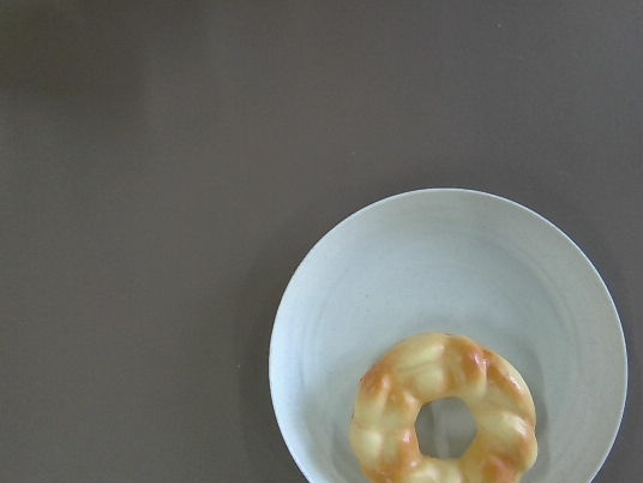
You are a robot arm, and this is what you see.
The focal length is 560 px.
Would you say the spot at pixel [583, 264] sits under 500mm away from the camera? Yep
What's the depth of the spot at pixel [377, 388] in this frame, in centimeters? It's 30.9cm away.
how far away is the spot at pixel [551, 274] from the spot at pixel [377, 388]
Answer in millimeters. The distance is about 124mm.
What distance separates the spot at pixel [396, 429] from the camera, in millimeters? Roughly 303mm.
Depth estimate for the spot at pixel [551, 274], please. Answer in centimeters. I'd estimate 32.9cm.
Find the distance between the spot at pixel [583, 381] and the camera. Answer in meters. The camera is 0.322m from the spot at pixel [583, 381].
